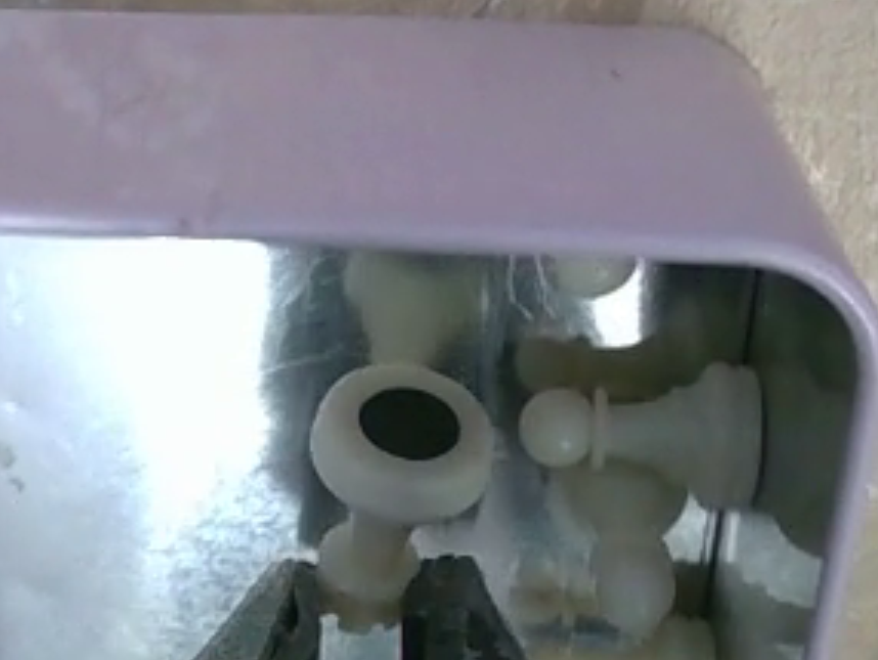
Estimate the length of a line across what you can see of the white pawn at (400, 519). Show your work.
Actual size ≈ 2.4 cm
Endpoints: (400, 363), (400, 609)
Apparent size = 609 − 363 = 246 px
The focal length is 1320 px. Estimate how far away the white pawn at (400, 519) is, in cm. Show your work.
Distance = focal length × actual size ÷ apparent size = 1320 × 2.4 ÷ 246 = 12.9 cm
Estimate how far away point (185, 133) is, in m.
0.098
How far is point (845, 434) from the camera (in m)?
0.094
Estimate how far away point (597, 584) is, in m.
0.150
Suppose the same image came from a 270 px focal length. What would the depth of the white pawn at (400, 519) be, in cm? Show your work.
Distance = focal length × actual size ÷ apparent size = 270 × 2.4 ÷ 246 = 2.6 cm
